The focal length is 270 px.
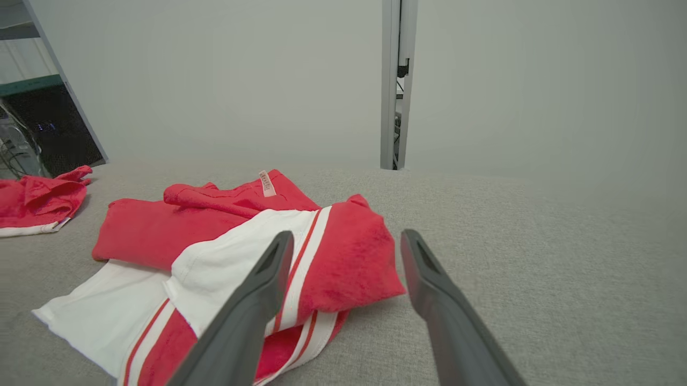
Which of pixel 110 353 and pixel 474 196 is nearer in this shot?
pixel 110 353

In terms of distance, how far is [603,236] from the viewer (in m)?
0.26

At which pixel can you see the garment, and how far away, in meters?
[241,258], 0.194 meters

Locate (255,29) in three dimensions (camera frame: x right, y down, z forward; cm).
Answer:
(-20.3, -42.9, 60.7)

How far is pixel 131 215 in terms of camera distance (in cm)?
29.4

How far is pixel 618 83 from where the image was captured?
1.638ft

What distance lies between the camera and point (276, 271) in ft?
0.27

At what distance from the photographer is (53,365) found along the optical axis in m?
0.18

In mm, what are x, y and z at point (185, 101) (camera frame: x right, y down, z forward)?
(-443, -318, 737)

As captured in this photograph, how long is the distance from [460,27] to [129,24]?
0.81 metres

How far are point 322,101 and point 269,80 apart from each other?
0.14m

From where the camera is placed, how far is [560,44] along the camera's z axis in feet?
1.63

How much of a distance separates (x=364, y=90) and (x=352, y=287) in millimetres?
580

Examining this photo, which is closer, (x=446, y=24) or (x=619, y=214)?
(x=619, y=214)

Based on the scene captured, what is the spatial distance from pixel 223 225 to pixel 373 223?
0.14 metres

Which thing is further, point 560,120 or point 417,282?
point 560,120

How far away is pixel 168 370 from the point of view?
0.530 feet

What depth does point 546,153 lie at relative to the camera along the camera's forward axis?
0.61m
